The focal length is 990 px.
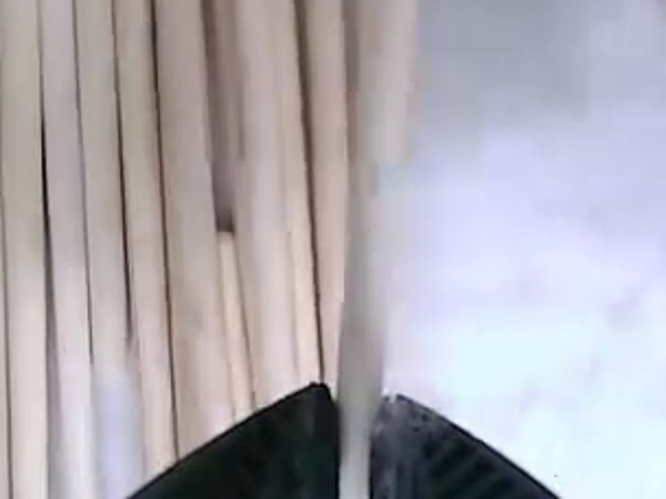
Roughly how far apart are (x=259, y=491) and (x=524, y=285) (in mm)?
80

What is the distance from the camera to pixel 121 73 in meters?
0.16

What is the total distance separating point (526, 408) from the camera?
182 millimetres

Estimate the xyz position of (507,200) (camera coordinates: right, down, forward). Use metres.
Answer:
(0.030, -0.009, 0.171)

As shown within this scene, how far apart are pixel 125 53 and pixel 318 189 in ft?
0.12

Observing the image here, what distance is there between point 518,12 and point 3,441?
11.5 centimetres

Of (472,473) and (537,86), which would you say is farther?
(537,86)

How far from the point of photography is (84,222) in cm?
16.8

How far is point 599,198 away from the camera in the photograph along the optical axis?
6.80 inches

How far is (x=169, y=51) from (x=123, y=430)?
6.8cm

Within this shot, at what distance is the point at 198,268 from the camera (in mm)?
169

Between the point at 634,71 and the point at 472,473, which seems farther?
the point at 634,71

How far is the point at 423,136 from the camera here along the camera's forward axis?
6.59 inches

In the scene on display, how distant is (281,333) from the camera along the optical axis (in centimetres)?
17.2

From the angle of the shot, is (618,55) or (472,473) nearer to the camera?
(472,473)

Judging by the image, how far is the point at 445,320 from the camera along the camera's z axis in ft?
0.58

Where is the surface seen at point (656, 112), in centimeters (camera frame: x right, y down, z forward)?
(5.5, -2.4, 16.9)
